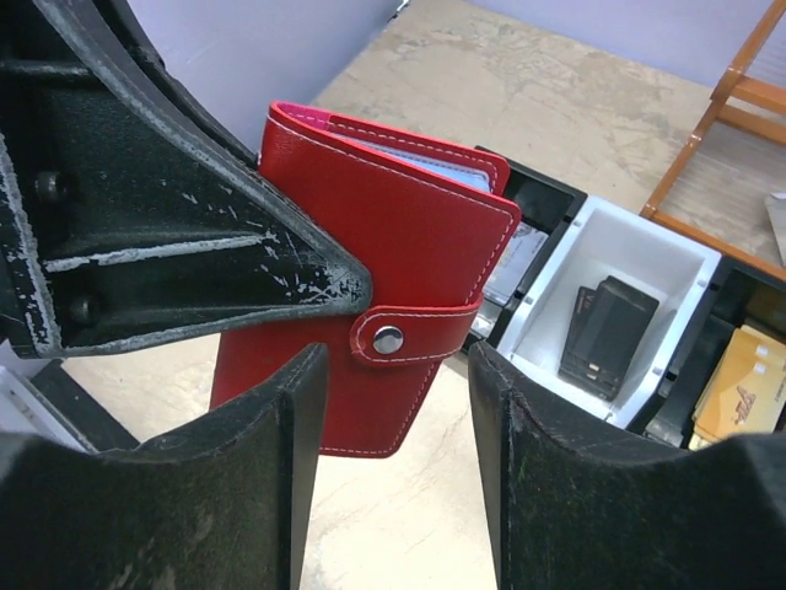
> Forward gap along the gripper's pointing direction between gripper tips and the red wallet at pixel x=405, y=199?
The along-axis distance from the fingertips to the red wallet at pixel x=405, y=199 works out to 0.025 m.
